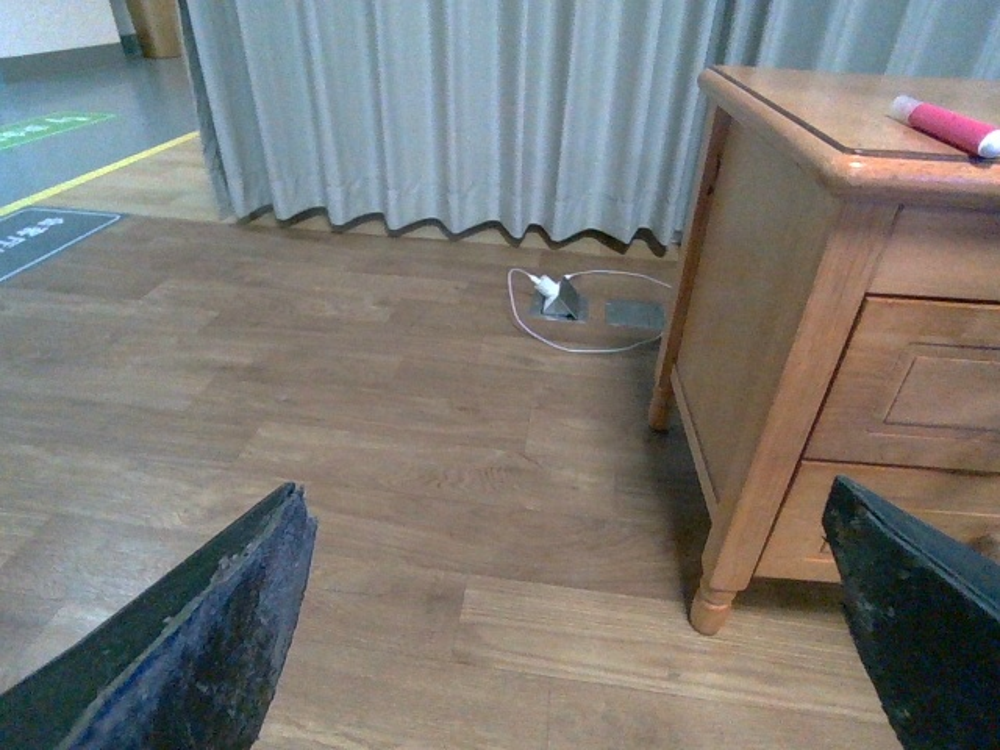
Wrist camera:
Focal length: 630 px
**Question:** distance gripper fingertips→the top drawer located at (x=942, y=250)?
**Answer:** I estimate 42.7 cm.

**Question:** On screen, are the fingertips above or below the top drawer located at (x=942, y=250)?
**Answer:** The fingertips appear below the top drawer located at (x=942, y=250) in the photo.

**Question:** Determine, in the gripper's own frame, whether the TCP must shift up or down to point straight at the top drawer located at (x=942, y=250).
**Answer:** Go down.

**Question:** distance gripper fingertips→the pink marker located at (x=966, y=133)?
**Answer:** I estimate 42.8 cm.

